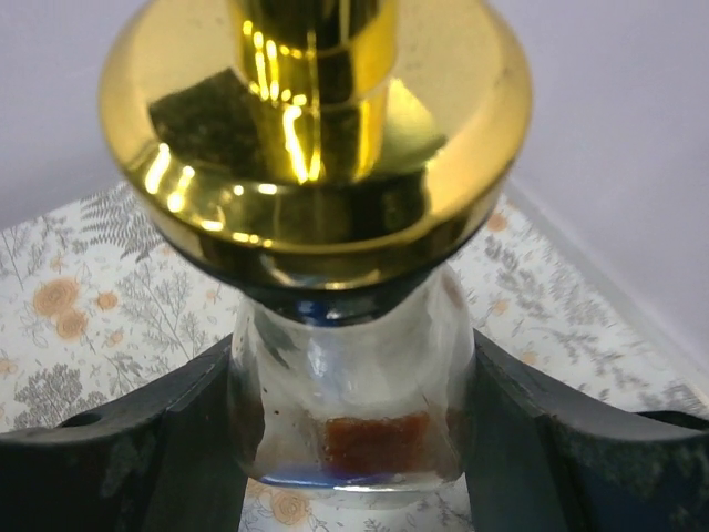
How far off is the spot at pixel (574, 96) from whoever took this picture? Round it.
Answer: Around 43 cm.
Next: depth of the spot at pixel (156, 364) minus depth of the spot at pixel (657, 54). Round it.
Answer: Around 10 cm.
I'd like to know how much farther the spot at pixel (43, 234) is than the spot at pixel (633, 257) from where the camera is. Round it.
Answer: Around 8 cm.
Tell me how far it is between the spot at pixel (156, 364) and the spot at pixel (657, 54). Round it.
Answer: Around 49 cm.
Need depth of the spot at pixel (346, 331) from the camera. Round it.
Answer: Around 8 cm.
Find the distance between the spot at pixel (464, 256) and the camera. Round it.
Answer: Around 50 cm.
